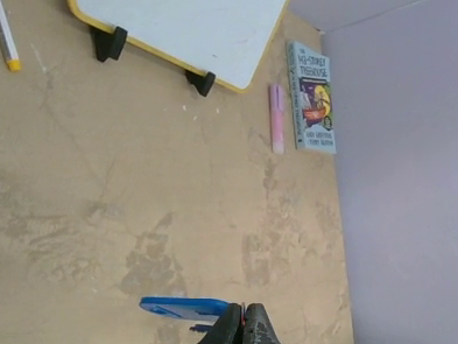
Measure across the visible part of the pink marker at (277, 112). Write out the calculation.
Physical size: about 11.7 cm
Edges: (277, 84), (277, 153)
Size in the image = 153 - 84 = 69 px
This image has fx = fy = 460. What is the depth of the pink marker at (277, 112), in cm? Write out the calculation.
Depth = focal length * physical size / size in the image = 460 * 11.7 / 69 = 78.0 cm
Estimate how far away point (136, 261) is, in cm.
49.2
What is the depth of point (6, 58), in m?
0.379
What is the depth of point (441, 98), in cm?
92.0
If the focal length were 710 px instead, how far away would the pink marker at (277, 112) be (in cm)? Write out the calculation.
Depth = focal length * physical size / size in the image = 710 * 11.7 / 69 = 120.4 cm
